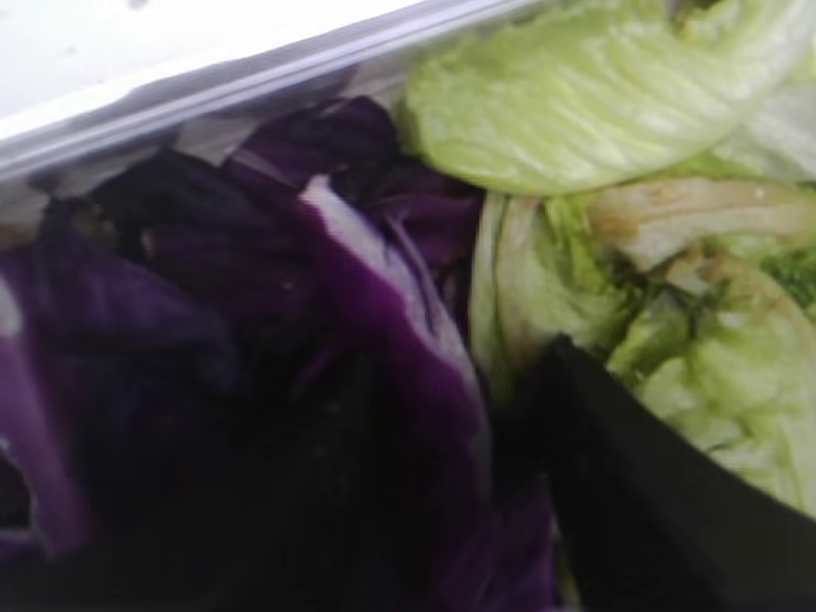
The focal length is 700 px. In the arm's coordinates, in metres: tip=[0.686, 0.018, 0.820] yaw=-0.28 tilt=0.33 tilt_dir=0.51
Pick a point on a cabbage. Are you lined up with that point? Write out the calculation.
Cabbage: pixel (371, 301)
Where the gripper would land: (463, 401)
Error right in the image ≈ -0.016 m
Error up in the image ≈ 0.018 m
Image right, in the arm's axes = (cos(yaw), sin(yaw)) = (cos(-0.28), sin(-0.28)) = (0.961, -0.276)
Image up, in the arm's axes = (-sin(yaw), cos(yaw)) = (0.276, 0.961)
Move = error right * image right + error up * image up = -0.016 * (0.961, -0.276) + 0.018 * (0.276, 0.961) = (-0.010, 0.022) m
Target = tip + move = (0.686, 0.018) + (-0.010, 0.022) = (0.676, 0.040) m
Distance to move = sqrt((-0.010)^2 + 0.022^2) = 0.024 m
Lined up (within 0.02 m)? 0.024 >= 0.02, so no
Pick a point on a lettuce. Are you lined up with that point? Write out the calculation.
Lettuce: pixel (614, 117)
Where the gripper would land: (463, 401)
Error right in the image ≈ 0.025 m
Error up in the image ≈ 0.048 m
Image right, in the arm's axes = (cos(yaw), sin(yaw)) = (cos(-0.28), sin(-0.28)) = (0.961, -0.276)
Image up, in the arm's axes = (-sin(yaw), cos(yaw)) = (0.276, 0.961)
Move = error right * image right + error up * image up = 0.025 * (0.961, -0.276) + 0.048 * (0.276, 0.961) = (0.037, 0.039) m
Target = tip + move = (0.686, 0.018) + (0.037, 0.039) = (0.723, 0.057) m
Distance to move = sqrt(0.037^2 + 0.039^2) = 0.054 m
Lined up (within 0.02 m)? 0.054 >= 0.02, so no
